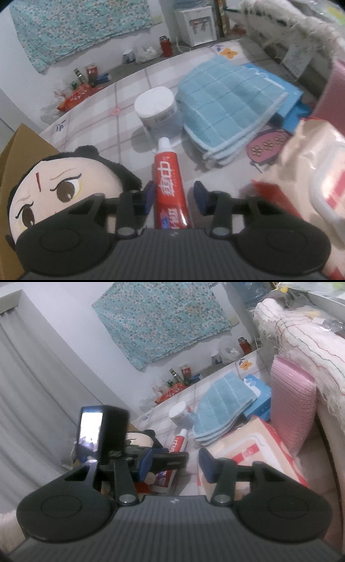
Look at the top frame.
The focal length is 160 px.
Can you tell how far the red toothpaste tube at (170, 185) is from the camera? 13.9 centimeters
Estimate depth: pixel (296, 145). 12.6 centimeters
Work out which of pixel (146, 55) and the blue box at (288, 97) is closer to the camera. the blue box at (288, 97)
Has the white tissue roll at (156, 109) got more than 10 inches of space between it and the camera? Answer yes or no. no
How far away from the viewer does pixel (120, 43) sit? 125.0 centimeters
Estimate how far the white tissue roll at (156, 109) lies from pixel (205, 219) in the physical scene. 13.0 centimeters
